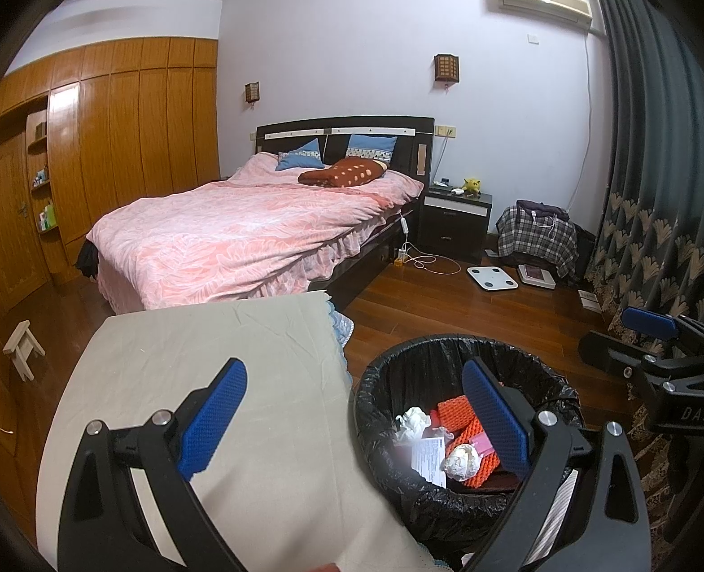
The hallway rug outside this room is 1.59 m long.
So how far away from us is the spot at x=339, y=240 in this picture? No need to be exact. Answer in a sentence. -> From where the picture was taken, the spot at x=339, y=240 is about 1.2 metres away.
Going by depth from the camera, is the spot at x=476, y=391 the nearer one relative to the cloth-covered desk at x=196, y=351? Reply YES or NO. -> YES
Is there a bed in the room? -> Yes, there is.
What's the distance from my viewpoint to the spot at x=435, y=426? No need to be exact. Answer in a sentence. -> Measured from the camera, the spot at x=435, y=426 is 0.4 metres away.
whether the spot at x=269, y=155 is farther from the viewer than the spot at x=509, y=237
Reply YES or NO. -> YES
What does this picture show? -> It shows a bedroom with a pink-covered bed, wooden wardrobes and a dark nightstand, seen past black gripper parts with blue pads, with a cloth-covered surface and a lined trash bin in front.
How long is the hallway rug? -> The hallway rug is 1.59 m long.
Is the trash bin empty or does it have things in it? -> The trash bin has crumpled paper and other rubbish in it.
